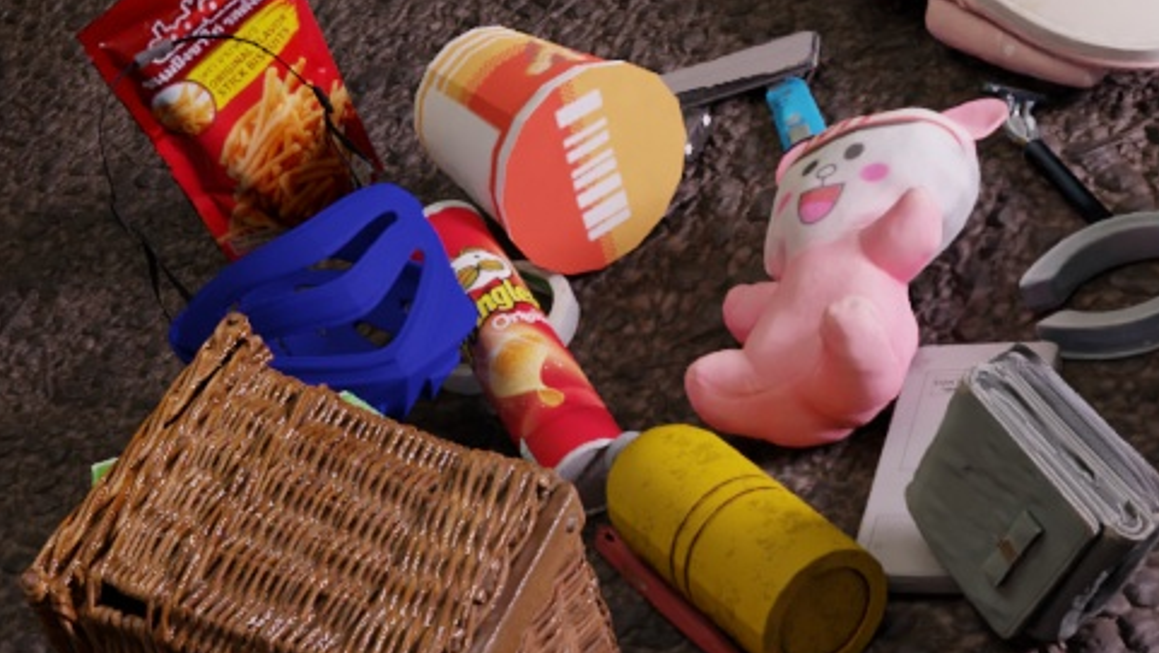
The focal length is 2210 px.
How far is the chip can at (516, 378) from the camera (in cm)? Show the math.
Edge pixels: (426, 217), (605, 485)
Real size parallel to the image plane ≈ 17.2 cm
Size in the image = √((605 − 426)² + (485 − 217)²) = 322 px
Distance from the camera = focal length × real size ÷ size in the image = 2210 × 17.2 ÷ 322 = 118.0 cm
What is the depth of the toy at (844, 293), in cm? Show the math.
Edge pixels: (914, 109), (765, 443)
Real size parallel to the image plane ≈ 18.7 cm
Size in the image = √((914 − 765)² + (443 − 109)²) = 366 px
Distance from the camera = focal length × real size ÷ size in the image = 2210 × 18.7 ÷ 366 = 112.9 cm
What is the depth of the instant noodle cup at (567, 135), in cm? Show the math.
Edge pixels: (418, 136), (687, 136)
Real size parallel to the image plane ≈ 15.6 cm
Size in the image = 687 − 418 = 269 px
Distance from the camera = focal length × real size ÷ size in the image = 2210 × 15.6 ÷ 269 = 128.2 cm
